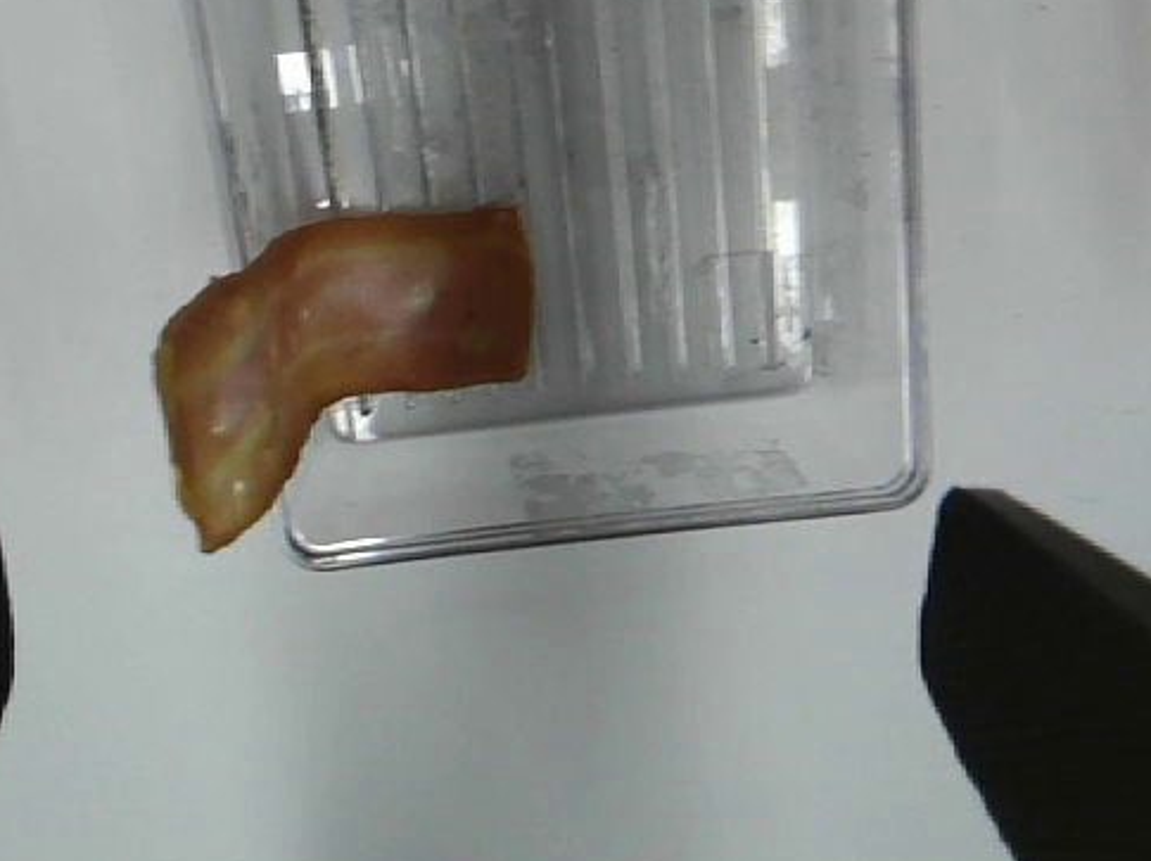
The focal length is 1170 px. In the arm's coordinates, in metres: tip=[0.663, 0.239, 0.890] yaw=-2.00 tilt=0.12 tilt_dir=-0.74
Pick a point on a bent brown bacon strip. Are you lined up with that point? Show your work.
Bent brown bacon strip: at (373, 302)
Where the gripper would land: (433, 243)
Offset right in the image ≈ -0.013 m
Offset up in the image ≈ -0.014 m
Image right, in the arm's axes = (cos(yaw), sin(yaw)) = (cos(-2.00), sin(-2.00)) = (-0.416, -0.909)
Image up, in the arm's axes = (-sin(yaw), cos(yaw)) = (0.909, -0.416)
Move = offset right * image right + offset up * image up = -0.013 * (-0.416, -0.909) + (-0.014) * (0.909, -0.416) = (-0.007, 0.018) m
Goal = tip + move = (0.663, 0.239) + (-0.007, 0.018) = (0.656, 0.257) m
Distance to move = sqrt((-0.007)^2 + 0.018^2) = 0.019 m
Lined up (within 0.02 m)? 0.019 < 0.02, so yes
